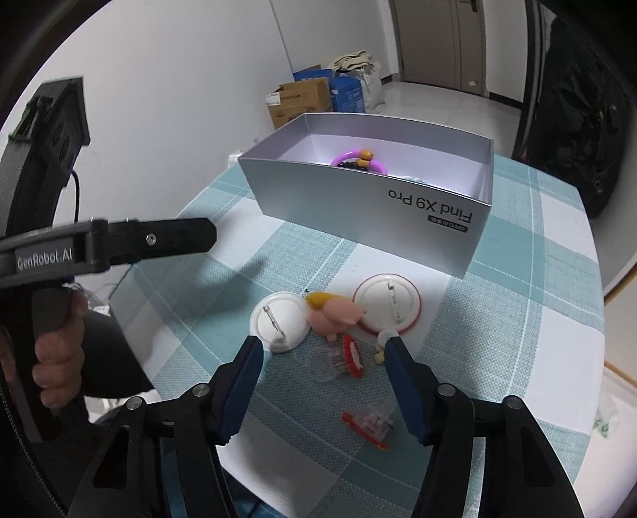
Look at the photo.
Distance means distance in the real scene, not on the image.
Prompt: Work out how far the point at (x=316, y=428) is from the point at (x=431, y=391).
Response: About 7.0 centimetres

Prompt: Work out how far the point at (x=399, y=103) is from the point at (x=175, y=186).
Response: About 151.9 centimetres

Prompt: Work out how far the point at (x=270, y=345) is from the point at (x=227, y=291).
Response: About 6.1 centimetres

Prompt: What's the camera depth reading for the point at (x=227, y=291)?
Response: About 17.6 centimetres

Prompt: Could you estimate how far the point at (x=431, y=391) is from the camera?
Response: About 7.1 centimetres

